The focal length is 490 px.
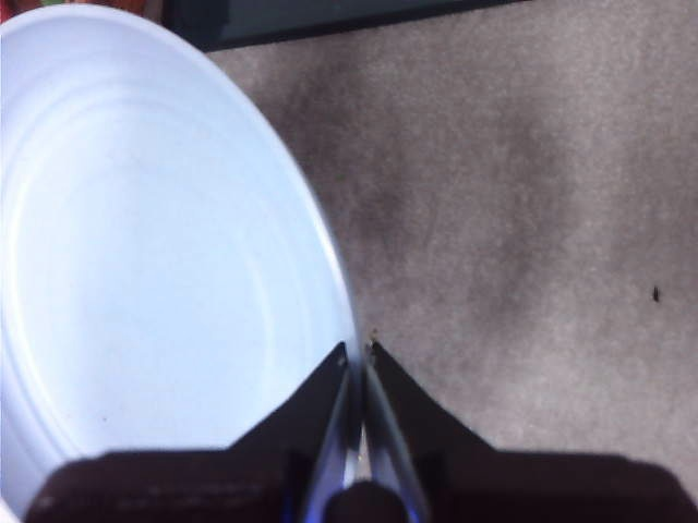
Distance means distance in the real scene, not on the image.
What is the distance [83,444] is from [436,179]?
7.44 inches

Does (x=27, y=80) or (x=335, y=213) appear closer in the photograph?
(x=27, y=80)

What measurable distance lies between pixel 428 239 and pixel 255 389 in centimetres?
11.1

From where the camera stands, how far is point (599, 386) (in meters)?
0.20

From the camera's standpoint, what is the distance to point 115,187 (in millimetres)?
171

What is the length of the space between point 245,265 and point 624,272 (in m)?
0.15

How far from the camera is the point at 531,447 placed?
20.7 centimetres

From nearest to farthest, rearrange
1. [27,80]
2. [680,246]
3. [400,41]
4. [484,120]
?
[27,80] < [680,246] < [484,120] < [400,41]

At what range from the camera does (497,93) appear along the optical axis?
0.738ft

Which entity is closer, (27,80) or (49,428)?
(27,80)

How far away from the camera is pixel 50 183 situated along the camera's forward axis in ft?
0.59

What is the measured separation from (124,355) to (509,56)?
0.21 metres

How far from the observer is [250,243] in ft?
0.51

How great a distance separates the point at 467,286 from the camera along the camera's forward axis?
8.82 inches

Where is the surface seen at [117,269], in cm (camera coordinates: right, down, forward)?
(-8.7, 0.4, 17.9)

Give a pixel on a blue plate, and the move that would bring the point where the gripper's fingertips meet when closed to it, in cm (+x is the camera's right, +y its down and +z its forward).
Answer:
[141, 252], offset (-7.7, -3.2, 5.1)

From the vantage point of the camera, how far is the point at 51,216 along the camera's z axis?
0.18 m

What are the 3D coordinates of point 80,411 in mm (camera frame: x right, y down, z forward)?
(-111, 60, 197)
